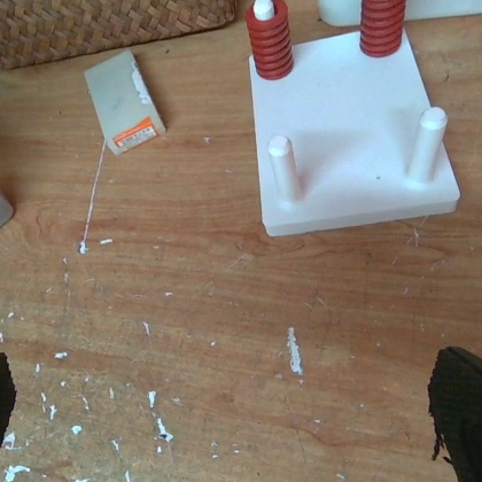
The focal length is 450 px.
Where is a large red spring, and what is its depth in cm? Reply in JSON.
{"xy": [385, 7], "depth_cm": 29.1}
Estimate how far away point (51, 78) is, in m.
0.441
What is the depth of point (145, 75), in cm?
40.8
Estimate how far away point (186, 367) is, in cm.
27.4
